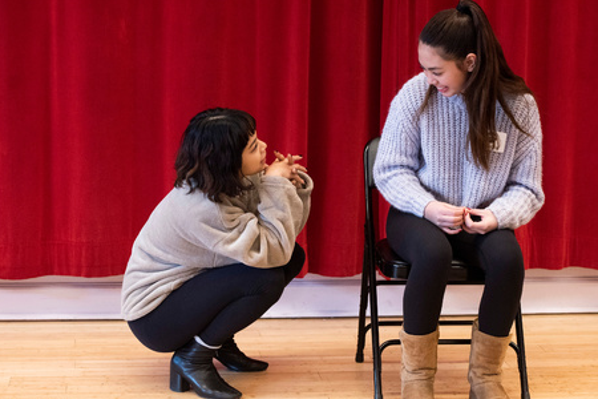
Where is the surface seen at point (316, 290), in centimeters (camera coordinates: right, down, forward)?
(7, 34, 330)

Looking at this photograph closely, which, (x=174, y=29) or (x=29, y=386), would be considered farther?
(x=174, y=29)

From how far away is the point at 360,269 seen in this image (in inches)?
127

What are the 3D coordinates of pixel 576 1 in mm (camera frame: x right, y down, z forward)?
(1001, -713, 3157)

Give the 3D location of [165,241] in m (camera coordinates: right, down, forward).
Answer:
(-0.35, 0.11, 2.36)

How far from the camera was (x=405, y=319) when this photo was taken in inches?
90.0

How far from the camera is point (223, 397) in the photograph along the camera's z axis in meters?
2.40

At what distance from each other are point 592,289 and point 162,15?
1921 millimetres

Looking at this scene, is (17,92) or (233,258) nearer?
(233,258)

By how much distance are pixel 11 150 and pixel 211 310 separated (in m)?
1.08

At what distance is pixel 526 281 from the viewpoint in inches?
134

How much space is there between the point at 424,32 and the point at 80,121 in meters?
1.30

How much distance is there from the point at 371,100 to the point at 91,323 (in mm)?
1278

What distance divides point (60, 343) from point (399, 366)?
1.10 meters

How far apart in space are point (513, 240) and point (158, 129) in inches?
53.1

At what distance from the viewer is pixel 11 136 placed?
118 inches

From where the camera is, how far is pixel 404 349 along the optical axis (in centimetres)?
232

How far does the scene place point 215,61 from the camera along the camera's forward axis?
3.05 metres

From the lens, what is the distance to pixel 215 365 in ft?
8.98

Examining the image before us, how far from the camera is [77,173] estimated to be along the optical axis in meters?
3.03
